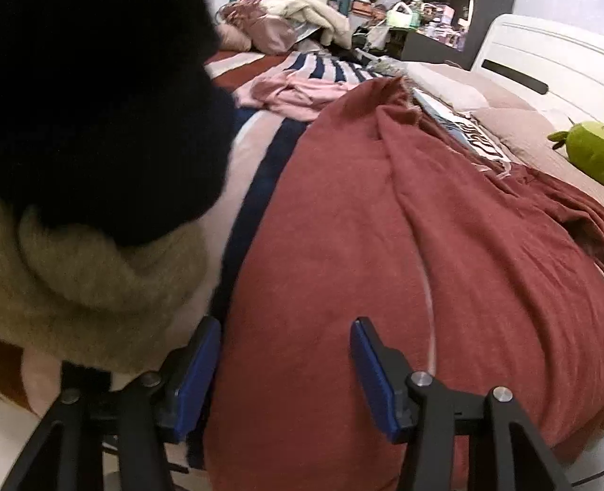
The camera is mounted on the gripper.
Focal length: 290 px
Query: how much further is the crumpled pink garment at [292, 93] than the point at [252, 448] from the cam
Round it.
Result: approximately 11 in
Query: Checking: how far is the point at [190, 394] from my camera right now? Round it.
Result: approximately 3 in
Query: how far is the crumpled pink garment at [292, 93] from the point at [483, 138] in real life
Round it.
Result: approximately 20 in
